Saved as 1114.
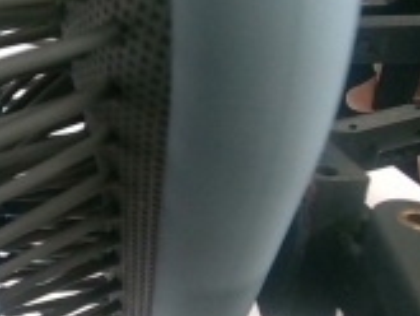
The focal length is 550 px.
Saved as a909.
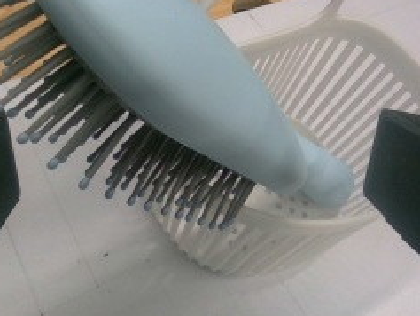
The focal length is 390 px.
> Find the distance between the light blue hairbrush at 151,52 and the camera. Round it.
7 centimetres.
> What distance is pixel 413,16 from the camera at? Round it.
39 centimetres.
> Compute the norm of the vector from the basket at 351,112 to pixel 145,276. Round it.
15 centimetres.
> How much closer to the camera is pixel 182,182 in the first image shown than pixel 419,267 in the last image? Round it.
19 centimetres.
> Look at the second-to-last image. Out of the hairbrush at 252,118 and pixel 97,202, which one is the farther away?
Pixel 97,202.
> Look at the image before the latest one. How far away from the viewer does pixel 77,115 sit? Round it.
7 centimetres.
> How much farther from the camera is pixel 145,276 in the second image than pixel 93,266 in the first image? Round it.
12 centimetres.
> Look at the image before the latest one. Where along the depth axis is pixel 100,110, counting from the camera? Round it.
7 centimetres.
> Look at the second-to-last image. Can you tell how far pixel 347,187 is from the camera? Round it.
9 centimetres.
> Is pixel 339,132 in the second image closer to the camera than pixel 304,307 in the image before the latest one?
No.
